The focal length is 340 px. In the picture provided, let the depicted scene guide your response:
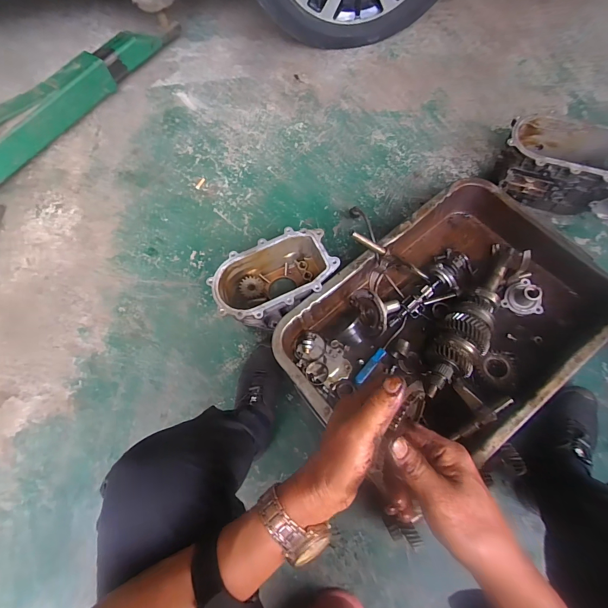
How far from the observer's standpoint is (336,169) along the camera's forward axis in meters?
0.967

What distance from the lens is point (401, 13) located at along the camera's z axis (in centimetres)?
100.4

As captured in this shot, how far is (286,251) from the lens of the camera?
0.826 m

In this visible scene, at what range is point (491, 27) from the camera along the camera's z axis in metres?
1.108

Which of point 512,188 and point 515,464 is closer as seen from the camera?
point 515,464

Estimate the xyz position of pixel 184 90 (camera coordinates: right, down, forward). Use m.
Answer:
(-0.386, -0.692, 1.101)

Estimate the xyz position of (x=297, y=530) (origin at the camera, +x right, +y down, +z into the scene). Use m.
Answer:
(-0.005, 0.174, 0.261)

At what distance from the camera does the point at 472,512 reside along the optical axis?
0.828 ft

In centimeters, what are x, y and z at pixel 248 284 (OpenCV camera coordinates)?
(-13.1, -4.5, 80.2)

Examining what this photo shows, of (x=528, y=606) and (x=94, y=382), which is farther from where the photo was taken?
(x=94, y=382)

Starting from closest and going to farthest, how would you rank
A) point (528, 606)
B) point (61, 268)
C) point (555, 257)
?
point (528, 606) < point (555, 257) < point (61, 268)

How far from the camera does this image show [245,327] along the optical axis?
2.692 feet

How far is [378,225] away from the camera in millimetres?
891

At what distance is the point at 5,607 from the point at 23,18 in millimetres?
1726

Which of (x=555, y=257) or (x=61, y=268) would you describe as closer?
(x=555, y=257)

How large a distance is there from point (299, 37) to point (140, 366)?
110.8cm

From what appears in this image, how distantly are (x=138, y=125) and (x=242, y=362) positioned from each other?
2.820 feet

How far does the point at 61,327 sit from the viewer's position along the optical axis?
0.854 m

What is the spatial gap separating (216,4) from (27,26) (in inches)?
27.03

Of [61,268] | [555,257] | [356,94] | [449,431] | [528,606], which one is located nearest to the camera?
[528,606]

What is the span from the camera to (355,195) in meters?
0.925

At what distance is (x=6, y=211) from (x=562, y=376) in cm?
143.2

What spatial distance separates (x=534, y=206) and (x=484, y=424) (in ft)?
1.738
